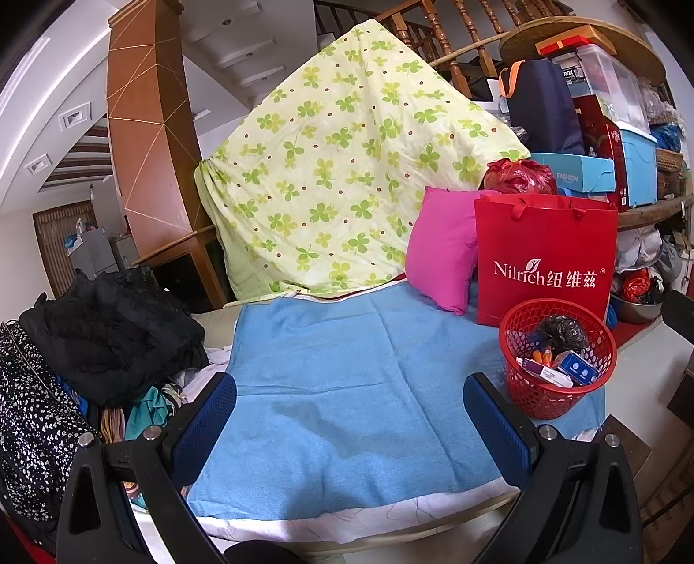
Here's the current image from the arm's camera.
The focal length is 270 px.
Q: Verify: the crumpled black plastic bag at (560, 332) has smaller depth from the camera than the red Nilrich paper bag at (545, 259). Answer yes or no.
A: Yes.
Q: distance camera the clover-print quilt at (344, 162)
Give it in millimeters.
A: 1245 millimeters or so.
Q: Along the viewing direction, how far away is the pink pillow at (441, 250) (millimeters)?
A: 780 millimeters from the camera.
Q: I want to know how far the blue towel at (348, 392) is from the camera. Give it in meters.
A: Estimated at 0.585 meters.
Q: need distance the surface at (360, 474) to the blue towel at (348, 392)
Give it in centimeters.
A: Best guess: 22.6 centimeters.
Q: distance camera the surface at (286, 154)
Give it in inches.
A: Its depth is about 48.4 inches.
